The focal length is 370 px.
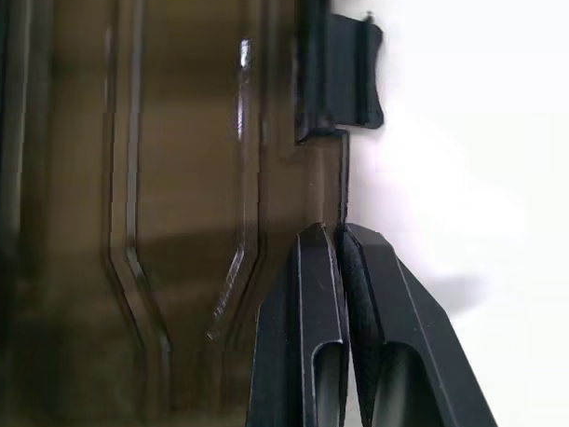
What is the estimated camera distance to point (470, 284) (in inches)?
4.83

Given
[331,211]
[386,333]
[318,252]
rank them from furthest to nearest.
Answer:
[331,211] → [318,252] → [386,333]

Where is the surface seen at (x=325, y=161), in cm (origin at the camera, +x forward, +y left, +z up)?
(10.5, -1.2, 1.5)

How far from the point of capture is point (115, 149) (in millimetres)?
100

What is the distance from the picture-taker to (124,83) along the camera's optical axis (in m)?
0.10

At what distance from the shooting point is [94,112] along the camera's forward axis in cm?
9.9

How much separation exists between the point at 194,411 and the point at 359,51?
0.362 feet

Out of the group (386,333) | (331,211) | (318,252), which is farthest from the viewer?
(331,211)

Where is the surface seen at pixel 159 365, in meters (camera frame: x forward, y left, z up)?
(0.098, 0.033, -0.041)

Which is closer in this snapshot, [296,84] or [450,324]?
[450,324]

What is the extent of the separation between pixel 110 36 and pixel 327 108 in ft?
0.21

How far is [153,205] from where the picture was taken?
3.94 inches

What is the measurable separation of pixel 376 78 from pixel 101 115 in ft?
0.26

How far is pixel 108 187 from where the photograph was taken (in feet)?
0.32

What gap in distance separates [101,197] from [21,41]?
0.153ft

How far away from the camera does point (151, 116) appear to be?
4.02 inches

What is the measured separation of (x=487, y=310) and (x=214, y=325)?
9.1 cm

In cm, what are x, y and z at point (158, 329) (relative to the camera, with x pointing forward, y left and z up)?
(9.8, 3.4, -3.1)

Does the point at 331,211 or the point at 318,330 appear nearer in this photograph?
the point at 318,330

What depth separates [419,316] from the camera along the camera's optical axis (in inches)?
2.52

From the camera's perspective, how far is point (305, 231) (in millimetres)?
92
